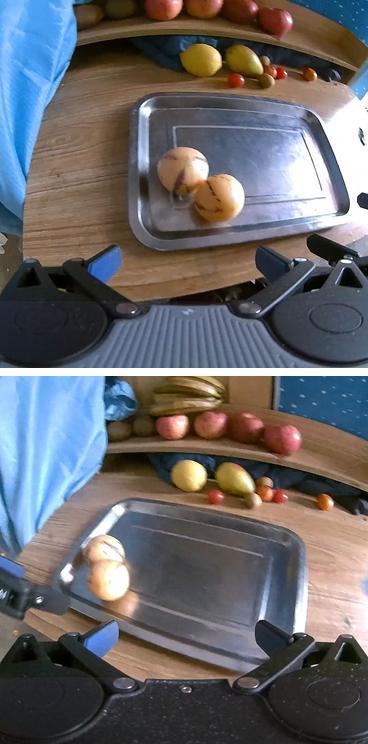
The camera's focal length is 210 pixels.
From where the picture was taken, the steel tray seen at (243, 153) is about 10.3in away.
The estimated depth of the lemon seen at (201, 60) from the camera is 11.0in.
Along the camera's viewing axis, the yellow-green pear-shaped fruit seen at (243, 60) is 11.7in out.
The picture puts point (213, 82) at a depth of 12.3in.
From the lens, point (248, 247) is about 8.4in away.
